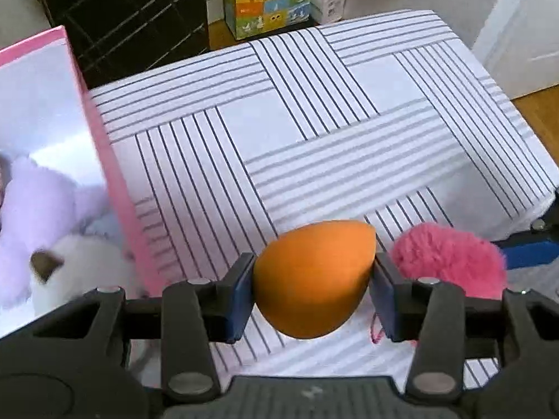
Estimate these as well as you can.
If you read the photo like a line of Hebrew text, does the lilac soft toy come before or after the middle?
after
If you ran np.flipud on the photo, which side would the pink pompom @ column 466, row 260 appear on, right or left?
right
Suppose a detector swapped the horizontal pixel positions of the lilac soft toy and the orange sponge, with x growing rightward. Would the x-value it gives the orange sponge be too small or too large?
too small
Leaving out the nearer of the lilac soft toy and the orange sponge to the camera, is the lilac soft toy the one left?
yes
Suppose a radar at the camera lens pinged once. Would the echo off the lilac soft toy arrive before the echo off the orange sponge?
no
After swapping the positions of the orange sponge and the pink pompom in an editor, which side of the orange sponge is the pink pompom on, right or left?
left
